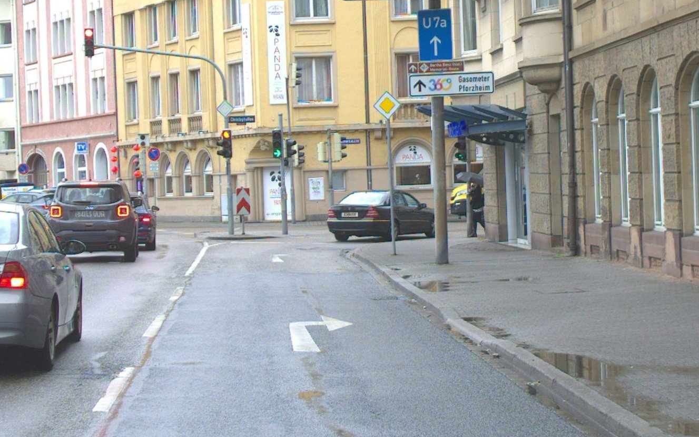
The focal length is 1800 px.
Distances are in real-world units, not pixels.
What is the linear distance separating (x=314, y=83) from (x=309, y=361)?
5719 centimetres

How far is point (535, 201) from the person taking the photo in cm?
4043

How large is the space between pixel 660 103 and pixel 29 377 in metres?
14.2

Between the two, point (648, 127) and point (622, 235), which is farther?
point (622, 235)

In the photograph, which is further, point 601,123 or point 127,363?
point 601,123

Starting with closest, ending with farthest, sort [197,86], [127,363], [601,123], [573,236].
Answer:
[127,363] → [601,123] → [573,236] → [197,86]

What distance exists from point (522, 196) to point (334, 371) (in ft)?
88.6

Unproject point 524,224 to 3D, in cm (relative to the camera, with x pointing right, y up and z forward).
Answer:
(400, -14, 4149)

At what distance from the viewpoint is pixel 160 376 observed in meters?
14.2

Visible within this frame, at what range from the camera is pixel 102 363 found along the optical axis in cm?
1541

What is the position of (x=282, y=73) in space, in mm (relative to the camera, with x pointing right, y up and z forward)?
(-2671, 5767, 71879)

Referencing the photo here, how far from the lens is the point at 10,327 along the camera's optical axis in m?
13.7

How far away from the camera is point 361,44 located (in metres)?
72.0

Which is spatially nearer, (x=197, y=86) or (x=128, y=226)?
(x=128, y=226)

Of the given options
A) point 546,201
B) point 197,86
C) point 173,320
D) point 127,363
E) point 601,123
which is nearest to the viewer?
point 127,363

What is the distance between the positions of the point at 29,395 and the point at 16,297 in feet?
3.00

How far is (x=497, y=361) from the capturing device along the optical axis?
1556 cm

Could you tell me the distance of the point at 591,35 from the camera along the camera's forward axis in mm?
31255

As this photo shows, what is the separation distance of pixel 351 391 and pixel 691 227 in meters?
12.0

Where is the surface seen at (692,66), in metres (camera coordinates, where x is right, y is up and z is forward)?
(4.54, 2.00, 24.01)

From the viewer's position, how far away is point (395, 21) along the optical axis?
71814mm

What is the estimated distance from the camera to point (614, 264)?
93.3ft

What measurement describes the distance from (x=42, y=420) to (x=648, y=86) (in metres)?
16.7
